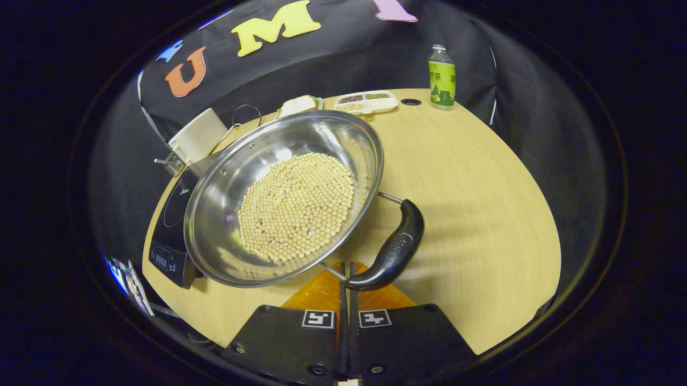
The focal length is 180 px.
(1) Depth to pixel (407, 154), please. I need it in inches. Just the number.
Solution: 10.0
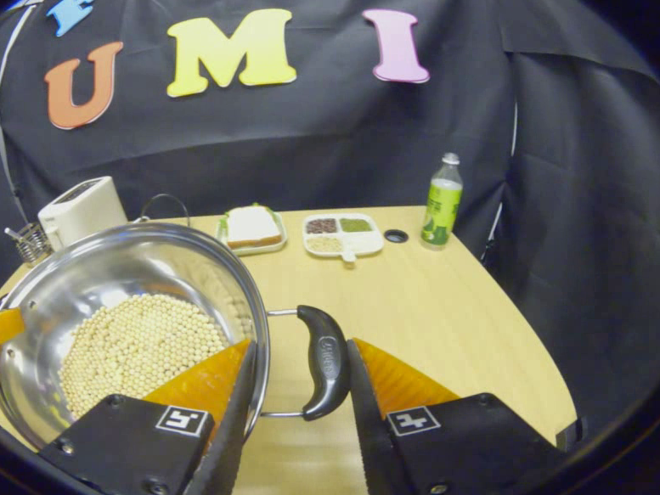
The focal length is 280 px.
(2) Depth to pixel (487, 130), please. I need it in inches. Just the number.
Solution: 28.5
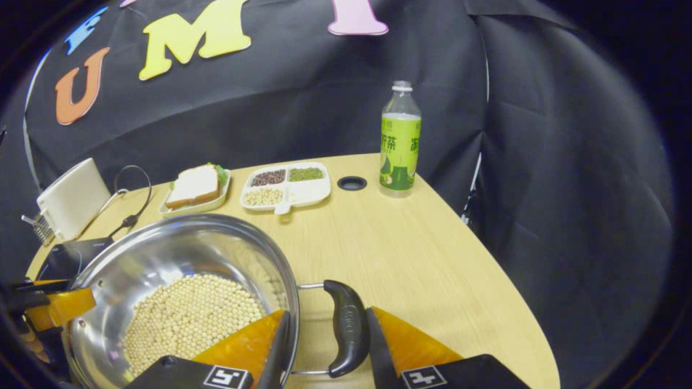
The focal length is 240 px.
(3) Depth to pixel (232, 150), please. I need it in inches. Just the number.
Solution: 24.8
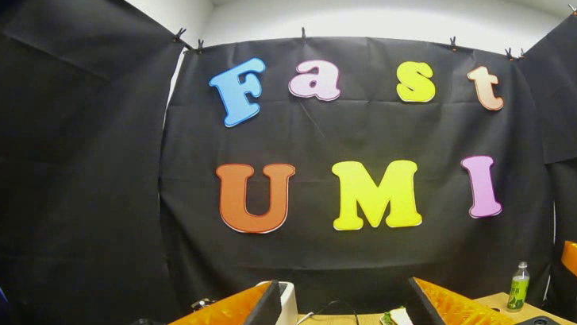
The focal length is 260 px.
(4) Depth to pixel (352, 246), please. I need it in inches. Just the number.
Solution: 34.8
